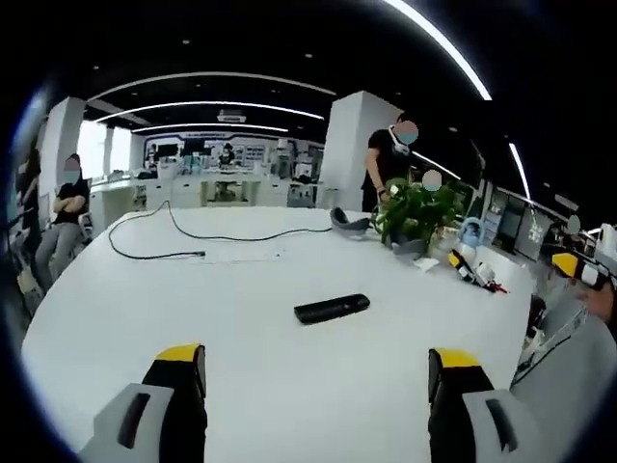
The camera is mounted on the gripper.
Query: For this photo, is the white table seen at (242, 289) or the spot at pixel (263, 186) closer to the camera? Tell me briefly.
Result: Going with the white table seen at (242, 289).
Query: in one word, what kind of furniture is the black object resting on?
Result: table
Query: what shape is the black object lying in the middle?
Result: it's a long, thin bar shape.
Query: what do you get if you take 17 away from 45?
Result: 45 minus 17 is 28.
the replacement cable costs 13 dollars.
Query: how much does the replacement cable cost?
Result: the replacement cable costs 13 dollars.
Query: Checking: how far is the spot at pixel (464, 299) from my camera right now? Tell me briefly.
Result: Roughly 45.3 centimeters.
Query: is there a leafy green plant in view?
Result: yes, there is
